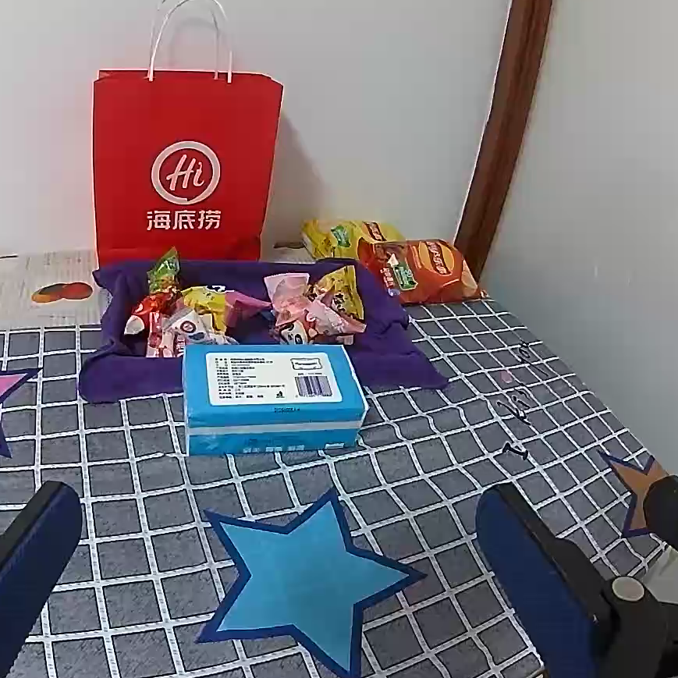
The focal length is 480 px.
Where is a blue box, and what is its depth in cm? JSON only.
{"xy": [250, 398], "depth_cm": 39.8}
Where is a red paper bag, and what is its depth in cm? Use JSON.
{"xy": [180, 144], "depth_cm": 52.3}
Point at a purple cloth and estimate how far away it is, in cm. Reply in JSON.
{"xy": [385, 355], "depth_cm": 51.1}
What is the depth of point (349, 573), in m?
0.33
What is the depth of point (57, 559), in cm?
9.2
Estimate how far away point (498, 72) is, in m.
0.71
